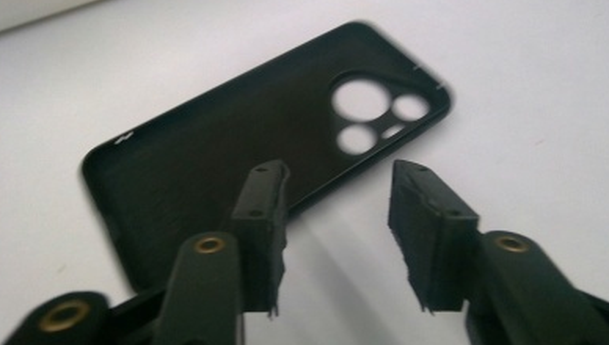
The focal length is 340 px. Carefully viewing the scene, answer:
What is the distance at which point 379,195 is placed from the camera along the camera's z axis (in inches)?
6.21

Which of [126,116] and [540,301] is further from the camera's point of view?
[126,116]

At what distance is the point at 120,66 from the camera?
0.19 meters

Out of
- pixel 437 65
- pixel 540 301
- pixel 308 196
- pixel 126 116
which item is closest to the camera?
pixel 540 301

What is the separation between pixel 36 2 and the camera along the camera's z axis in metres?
0.19

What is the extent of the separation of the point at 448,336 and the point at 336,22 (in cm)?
18.3

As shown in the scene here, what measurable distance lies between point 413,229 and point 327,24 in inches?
6.60

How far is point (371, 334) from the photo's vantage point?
0.427ft

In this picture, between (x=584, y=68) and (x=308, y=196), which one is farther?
(x=584, y=68)

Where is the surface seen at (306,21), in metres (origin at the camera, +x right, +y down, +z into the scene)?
(0.002, -0.097, 0.215)

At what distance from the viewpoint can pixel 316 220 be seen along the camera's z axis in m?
0.15

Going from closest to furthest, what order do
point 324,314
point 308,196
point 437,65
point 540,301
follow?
point 540,301 < point 324,314 < point 308,196 < point 437,65

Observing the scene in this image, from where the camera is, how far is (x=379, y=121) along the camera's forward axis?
0.582ft

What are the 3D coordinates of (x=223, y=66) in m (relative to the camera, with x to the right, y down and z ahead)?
(-0.046, -0.061, 0.195)

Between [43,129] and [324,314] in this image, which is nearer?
[324,314]

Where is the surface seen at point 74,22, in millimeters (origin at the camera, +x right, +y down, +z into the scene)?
(-144, -94, 211)

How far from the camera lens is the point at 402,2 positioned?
0.23m

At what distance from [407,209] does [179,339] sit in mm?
63

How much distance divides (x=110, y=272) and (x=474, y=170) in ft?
0.56

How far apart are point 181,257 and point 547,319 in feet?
0.21

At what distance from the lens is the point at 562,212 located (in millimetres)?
155

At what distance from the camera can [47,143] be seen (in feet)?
0.56

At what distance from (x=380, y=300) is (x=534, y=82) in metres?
0.16
